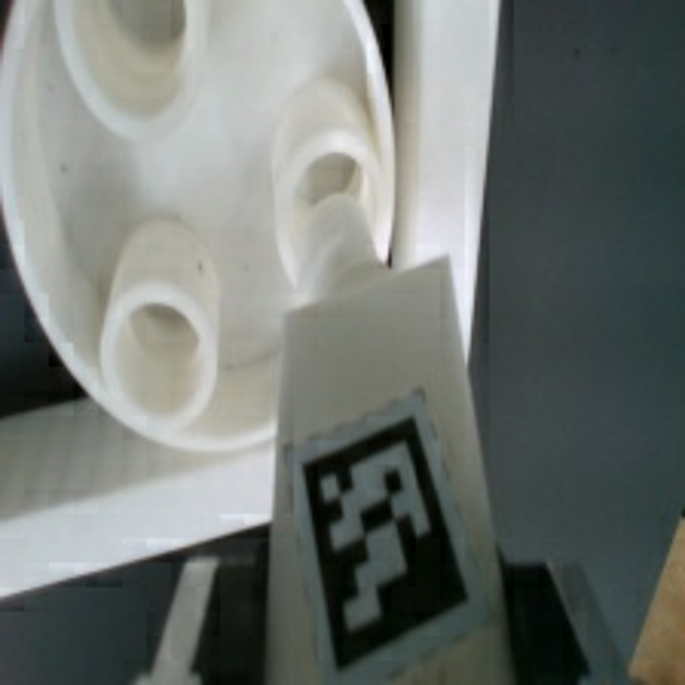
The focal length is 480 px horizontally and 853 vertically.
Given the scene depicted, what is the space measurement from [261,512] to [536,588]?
0.396 feet

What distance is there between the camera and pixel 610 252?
0.658 ft

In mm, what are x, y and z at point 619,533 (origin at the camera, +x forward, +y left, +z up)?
(273, -153, -62)

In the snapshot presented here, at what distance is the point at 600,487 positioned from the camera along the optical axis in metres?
0.255

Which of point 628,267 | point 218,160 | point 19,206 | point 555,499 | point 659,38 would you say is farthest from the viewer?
point 555,499

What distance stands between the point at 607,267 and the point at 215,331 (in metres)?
0.160

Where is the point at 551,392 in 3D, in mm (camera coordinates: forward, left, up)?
(224, -95, -15)

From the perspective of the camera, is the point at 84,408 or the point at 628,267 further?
the point at 628,267

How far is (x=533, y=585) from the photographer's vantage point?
0.249 feet

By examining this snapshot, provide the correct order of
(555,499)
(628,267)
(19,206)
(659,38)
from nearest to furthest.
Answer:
(19,206) → (659,38) → (628,267) → (555,499)

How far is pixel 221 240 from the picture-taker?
15.8 centimetres

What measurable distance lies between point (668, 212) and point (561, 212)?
4.9 cm

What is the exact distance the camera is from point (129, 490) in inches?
6.47

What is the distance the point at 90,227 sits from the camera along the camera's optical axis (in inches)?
5.74

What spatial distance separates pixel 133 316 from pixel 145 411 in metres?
0.017

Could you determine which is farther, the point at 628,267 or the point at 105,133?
the point at 628,267

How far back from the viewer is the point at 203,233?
156mm

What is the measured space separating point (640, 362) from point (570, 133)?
0.291ft

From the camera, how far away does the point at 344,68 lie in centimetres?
14.1

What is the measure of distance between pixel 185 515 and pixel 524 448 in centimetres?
15.6

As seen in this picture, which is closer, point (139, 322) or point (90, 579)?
point (139, 322)

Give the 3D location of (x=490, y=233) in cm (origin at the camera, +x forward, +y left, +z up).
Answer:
(18.7, -5.5, 2.2)

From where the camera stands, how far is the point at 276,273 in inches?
6.60
